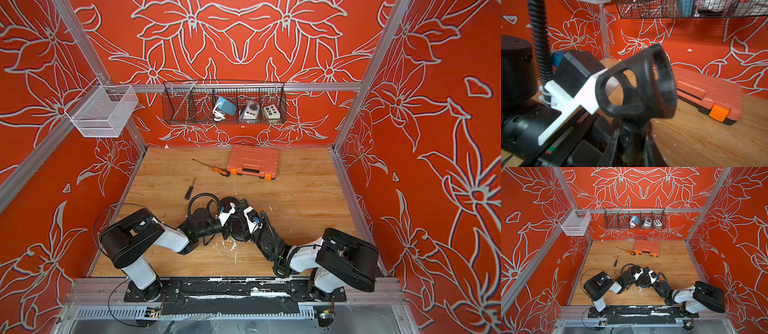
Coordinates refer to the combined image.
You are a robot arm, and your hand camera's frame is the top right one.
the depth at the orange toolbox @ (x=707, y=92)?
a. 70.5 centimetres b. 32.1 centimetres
b. 32.1 centimetres

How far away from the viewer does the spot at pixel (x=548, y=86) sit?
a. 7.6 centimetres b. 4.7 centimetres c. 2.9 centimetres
a. 7.6 centimetres

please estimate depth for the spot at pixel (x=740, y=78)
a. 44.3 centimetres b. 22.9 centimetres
a. 44.3 centimetres

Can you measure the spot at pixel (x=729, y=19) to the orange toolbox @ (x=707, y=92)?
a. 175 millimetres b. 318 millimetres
b. 318 millimetres

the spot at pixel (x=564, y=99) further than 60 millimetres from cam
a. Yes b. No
a. Yes

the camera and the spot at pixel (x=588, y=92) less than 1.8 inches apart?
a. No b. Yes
a. No

